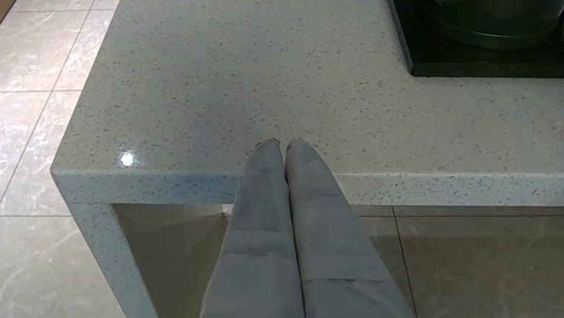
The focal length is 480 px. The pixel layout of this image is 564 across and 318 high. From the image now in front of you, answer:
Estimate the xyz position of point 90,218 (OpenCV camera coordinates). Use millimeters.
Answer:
(-189, 58, 449)

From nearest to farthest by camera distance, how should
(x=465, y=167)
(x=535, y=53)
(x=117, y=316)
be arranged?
1. (x=465, y=167)
2. (x=535, y=53)
3. (x=117, y=316)

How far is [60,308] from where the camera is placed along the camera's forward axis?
1.28m

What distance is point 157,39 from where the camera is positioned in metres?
0.53

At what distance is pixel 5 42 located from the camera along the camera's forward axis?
7.442 ft

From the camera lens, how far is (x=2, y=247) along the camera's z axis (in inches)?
55.78

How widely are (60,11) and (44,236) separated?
1517 mm

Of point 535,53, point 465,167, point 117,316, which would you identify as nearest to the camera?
point 465,167

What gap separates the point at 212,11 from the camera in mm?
560

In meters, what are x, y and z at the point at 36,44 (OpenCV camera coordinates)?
(-1.209, -0.557, 2.248)

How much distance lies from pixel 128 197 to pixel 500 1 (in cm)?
39.2

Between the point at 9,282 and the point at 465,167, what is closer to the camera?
the point at 465,167

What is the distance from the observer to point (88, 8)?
8.116 ft

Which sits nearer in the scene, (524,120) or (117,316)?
(524,120)

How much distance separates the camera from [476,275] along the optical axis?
1.34 metres

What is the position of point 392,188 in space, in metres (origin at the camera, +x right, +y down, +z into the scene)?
(0.092, 0.026, 0.413)

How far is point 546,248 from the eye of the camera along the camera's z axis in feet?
4.64

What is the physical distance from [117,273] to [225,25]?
30.9 cm

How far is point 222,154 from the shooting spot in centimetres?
40.9

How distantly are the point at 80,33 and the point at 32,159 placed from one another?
87.2 cm

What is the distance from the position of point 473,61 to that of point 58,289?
4.197 feet

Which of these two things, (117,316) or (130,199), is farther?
(117,316)

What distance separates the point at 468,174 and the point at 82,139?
13.22 inches
